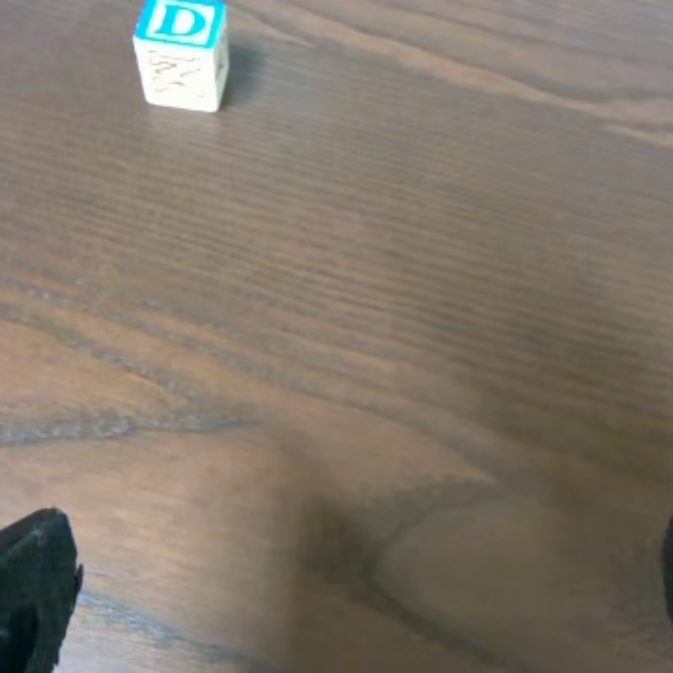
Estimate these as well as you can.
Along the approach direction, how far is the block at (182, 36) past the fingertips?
17.6 cm

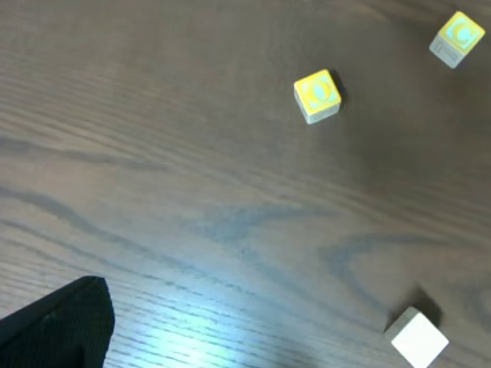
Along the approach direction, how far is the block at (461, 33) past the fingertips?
29.7 cm

